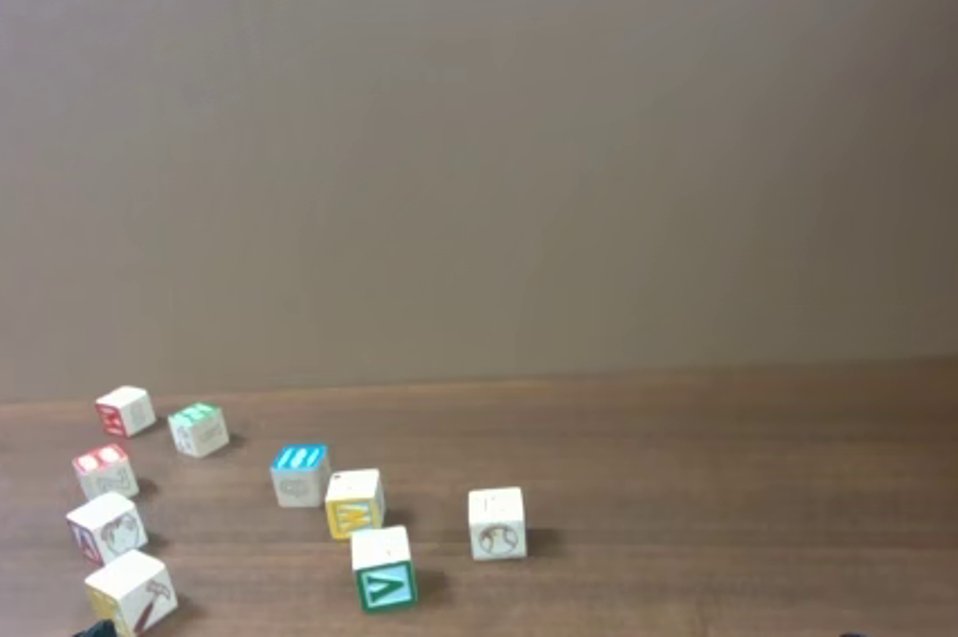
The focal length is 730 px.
For a 80 millimetres opening, is the small wooden cube located at column 129, row 586 narrow enough? Answer in JSON.
Answer:
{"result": true}
Need to know the nearer one: the yellow cube located at column 353, row 494 or the green-faced cube located at column 198, row 425. Answer in JSON.
Answer:
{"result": "yellow cube"}
If I'm looking through this camera, how far away is the small wooden cube located at column 129, row 586? Give it in mm. Answer in JSON.
Answer:
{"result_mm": 368}
